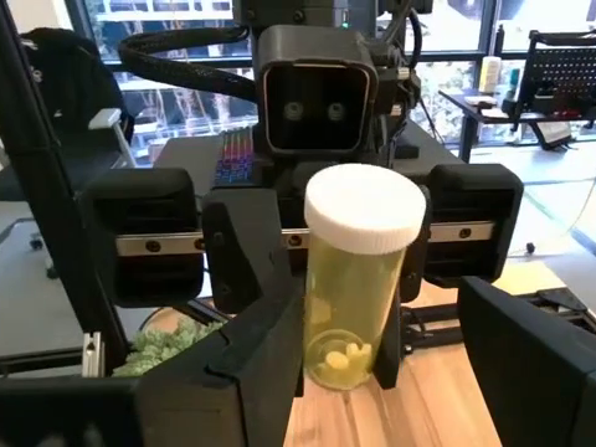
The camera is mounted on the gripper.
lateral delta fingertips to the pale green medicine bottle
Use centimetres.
Left 0.7 centimeters.

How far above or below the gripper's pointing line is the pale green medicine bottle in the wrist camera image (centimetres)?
Up 2.8 centimeters.

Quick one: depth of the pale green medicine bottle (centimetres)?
9.3 centimeters.

